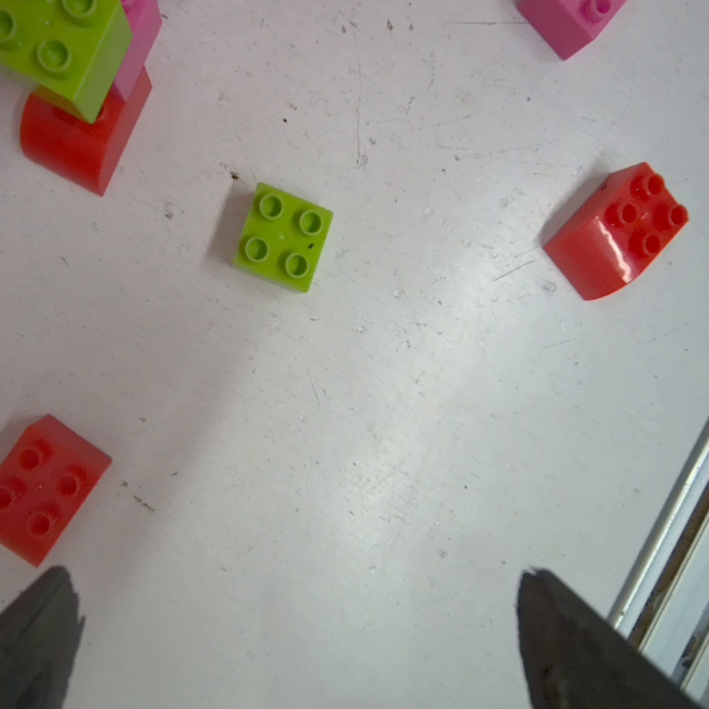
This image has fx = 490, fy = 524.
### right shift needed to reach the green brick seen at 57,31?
No

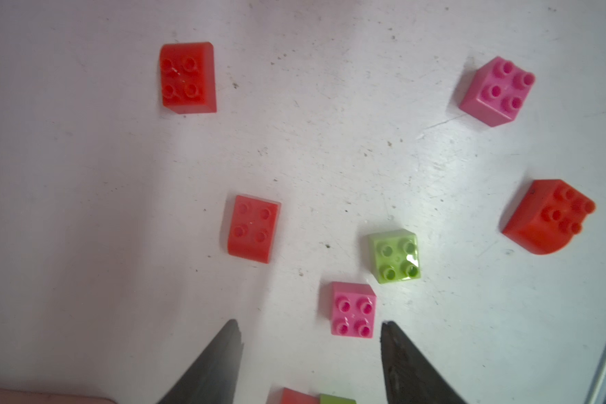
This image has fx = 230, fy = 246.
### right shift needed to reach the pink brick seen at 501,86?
Yes

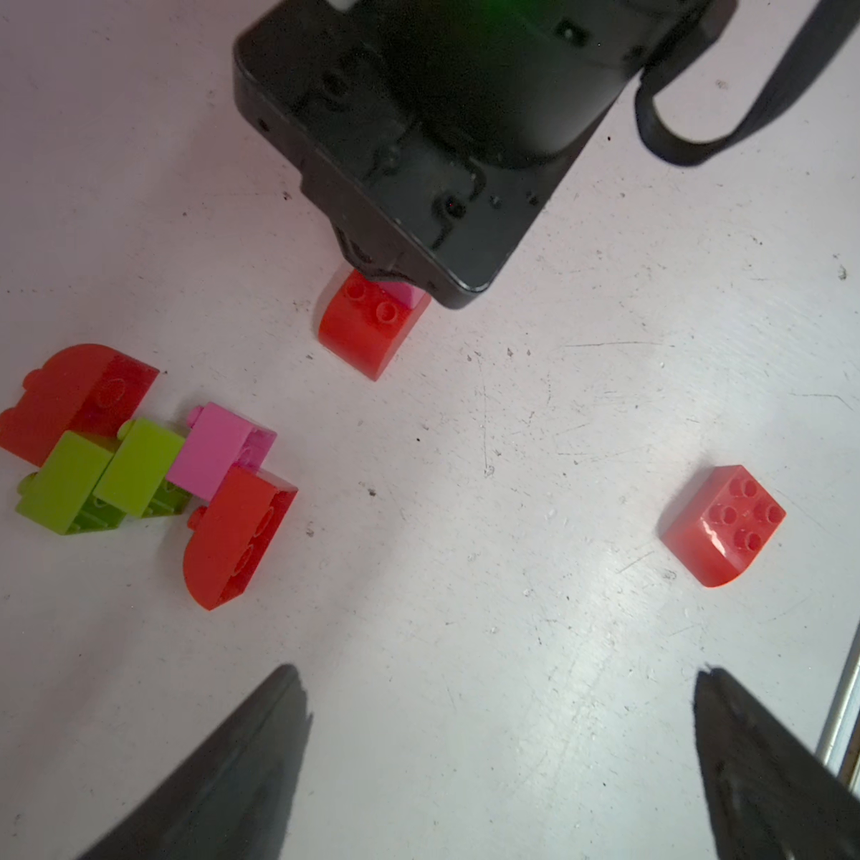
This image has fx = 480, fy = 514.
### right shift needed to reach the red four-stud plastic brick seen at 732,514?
Yes

